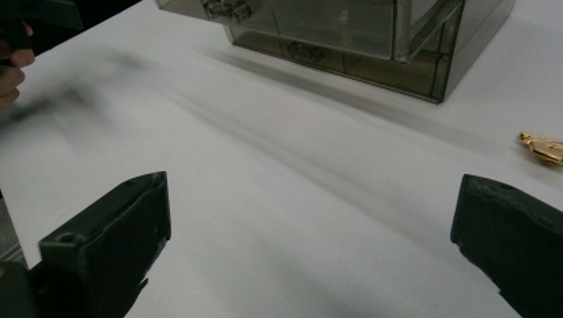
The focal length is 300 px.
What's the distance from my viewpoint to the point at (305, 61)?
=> 0.27 meters
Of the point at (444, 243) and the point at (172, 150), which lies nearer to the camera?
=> the point at (444, 243)
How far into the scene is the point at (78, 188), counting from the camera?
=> 0.24 meters
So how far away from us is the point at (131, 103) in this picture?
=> 0.31 meters
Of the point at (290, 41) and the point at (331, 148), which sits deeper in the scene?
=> the point at (290, 41)
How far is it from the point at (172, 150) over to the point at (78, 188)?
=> 0.08 meters
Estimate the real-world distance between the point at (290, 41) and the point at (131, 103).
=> 0.18 meters
